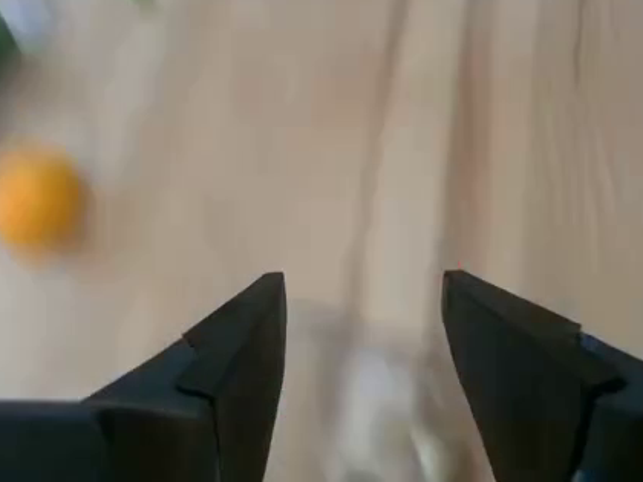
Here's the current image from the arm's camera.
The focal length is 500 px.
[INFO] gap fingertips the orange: 293 millimetres.
